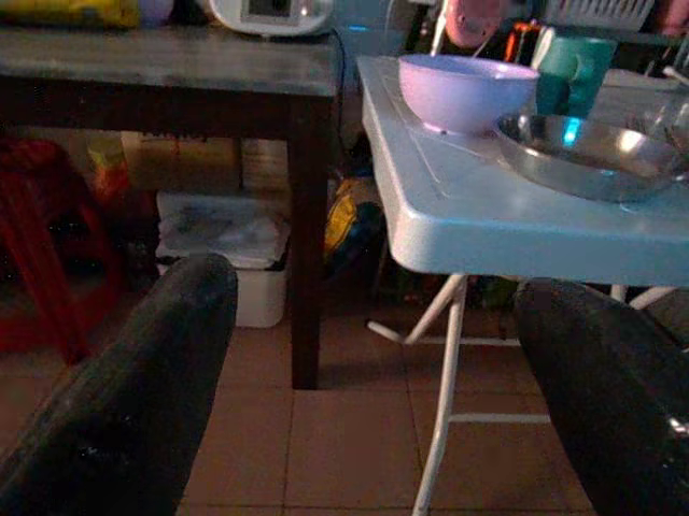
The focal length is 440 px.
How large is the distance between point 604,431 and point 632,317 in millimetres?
21

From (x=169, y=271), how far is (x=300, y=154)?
0.637 m

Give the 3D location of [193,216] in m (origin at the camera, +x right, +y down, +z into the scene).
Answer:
(-0.413, -0.106, 1.171)

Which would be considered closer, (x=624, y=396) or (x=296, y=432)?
(x=624, y=396)

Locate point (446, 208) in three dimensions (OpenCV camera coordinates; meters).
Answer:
(0.067, -0.033, 0.297)

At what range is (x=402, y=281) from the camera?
1228 mm

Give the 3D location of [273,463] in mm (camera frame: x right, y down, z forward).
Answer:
(-151, 427, 893)

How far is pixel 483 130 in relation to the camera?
0.438 m

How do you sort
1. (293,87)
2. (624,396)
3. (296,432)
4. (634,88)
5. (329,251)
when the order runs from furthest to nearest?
(329,251)
(296,432)
(634,88)
(293,87)
(624,396)

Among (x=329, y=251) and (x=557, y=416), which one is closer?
(x=557, y=416)

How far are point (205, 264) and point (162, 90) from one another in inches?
25.02

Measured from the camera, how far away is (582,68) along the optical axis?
1.461 ft

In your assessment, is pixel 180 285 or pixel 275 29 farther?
pixel 275 29

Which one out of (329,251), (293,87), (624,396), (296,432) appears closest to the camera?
(624,396)

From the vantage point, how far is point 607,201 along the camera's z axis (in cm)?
33.1

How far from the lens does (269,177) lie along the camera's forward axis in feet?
4.129

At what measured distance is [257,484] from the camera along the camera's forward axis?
857mm

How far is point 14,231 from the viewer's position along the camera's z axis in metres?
0.884

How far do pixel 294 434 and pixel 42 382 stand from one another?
604 millimetres

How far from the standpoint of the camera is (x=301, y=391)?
1.041 meters

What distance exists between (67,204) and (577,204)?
1037mm

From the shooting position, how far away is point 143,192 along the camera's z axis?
1.246 metres

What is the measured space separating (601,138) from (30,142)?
1.144 metres
